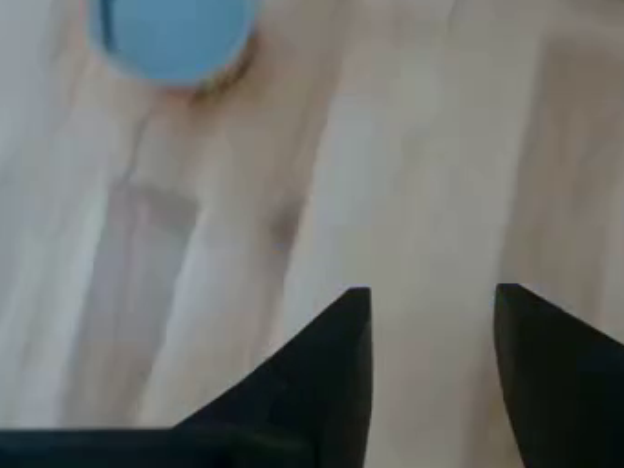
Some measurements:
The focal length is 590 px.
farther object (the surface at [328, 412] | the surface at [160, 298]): The surface at [160, 298].
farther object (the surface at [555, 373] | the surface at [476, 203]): The surface at [476, 203].
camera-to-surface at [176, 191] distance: 10.3 in.
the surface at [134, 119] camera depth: 10.5 in.
